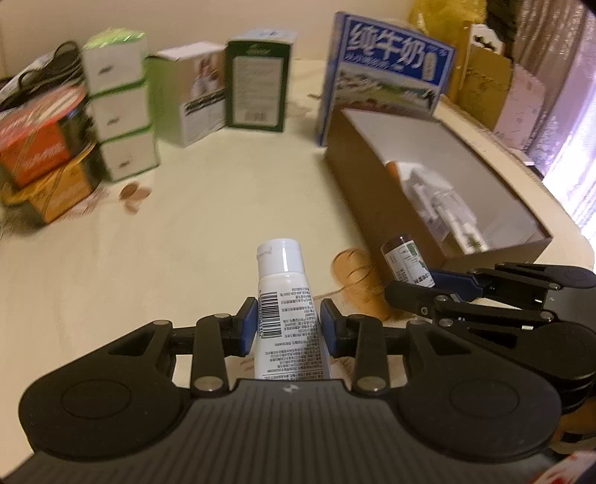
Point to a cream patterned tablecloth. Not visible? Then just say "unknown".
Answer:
column 186, row 231
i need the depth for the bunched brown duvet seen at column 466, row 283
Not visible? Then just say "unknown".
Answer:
unknown
